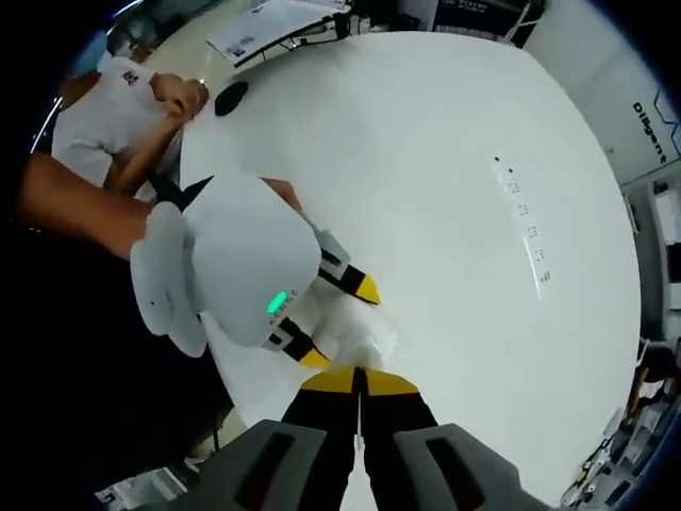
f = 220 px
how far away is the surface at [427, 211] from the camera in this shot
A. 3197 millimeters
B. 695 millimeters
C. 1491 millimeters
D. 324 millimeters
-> D
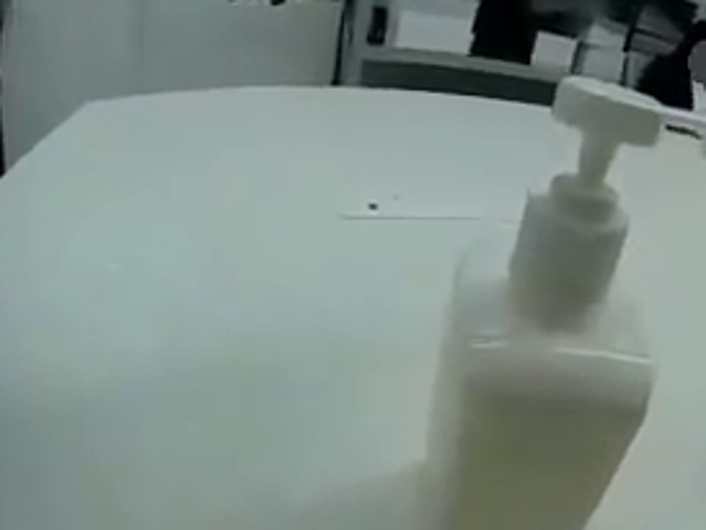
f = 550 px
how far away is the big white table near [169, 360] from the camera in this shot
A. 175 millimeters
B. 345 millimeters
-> B
